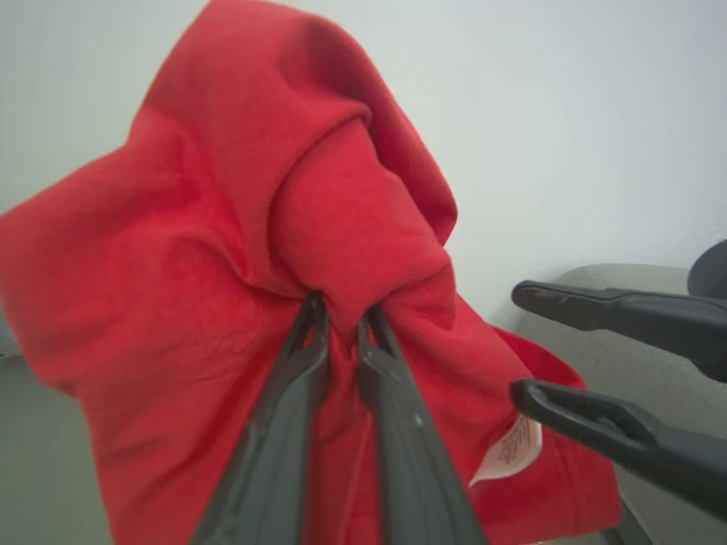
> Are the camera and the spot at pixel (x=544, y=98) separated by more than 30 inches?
No
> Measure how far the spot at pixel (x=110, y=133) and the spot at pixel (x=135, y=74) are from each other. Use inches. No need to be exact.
About 4 inches
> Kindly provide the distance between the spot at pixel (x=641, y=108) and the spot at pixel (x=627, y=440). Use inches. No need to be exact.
About 29 inches
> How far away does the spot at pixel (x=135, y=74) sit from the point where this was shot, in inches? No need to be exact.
About 19 inches
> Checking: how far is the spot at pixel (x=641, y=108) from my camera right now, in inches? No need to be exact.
About 25 inches
